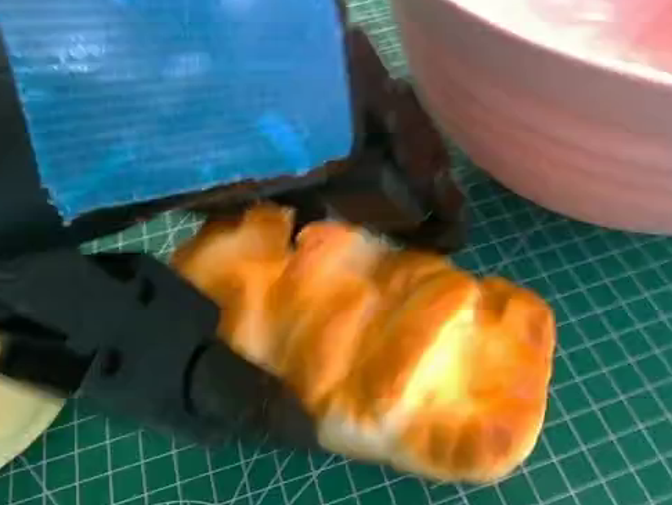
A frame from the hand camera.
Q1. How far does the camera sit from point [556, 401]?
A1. The distance between the lens and point [556, 401] is 16 centimetres.

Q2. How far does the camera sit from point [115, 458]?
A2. The distance between the lens and point [115, 458] is 16 centimetres.

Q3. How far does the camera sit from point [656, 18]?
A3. The distance between the lens and point [656, 18] is 24 centimetres.

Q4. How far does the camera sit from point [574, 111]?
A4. The distance between the lens and point [574, 111] is 12 centimetres.

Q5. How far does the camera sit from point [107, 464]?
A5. The distance between the lens and point [107, 464] is 16 centimetres.

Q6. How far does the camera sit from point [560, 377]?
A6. The distance between the lens and point [560, 377] is 17 centimetres.

